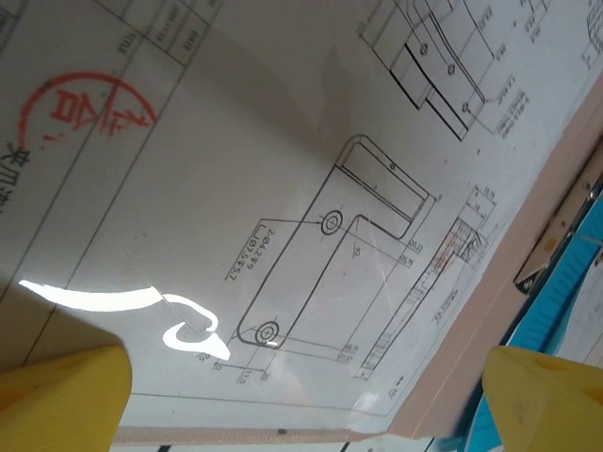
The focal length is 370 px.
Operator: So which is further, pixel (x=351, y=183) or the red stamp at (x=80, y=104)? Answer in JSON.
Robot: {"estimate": "pixel (x=351, y=183)"}
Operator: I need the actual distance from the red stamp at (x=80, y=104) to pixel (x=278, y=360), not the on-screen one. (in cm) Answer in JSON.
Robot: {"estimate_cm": 9.4}
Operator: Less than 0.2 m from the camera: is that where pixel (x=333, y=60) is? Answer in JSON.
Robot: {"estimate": true}
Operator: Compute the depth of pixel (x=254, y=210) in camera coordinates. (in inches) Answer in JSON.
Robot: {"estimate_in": 3.8}
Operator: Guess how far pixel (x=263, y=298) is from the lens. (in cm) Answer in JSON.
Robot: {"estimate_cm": 11.1}
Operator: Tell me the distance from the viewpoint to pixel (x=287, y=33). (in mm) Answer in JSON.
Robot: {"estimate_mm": 84}
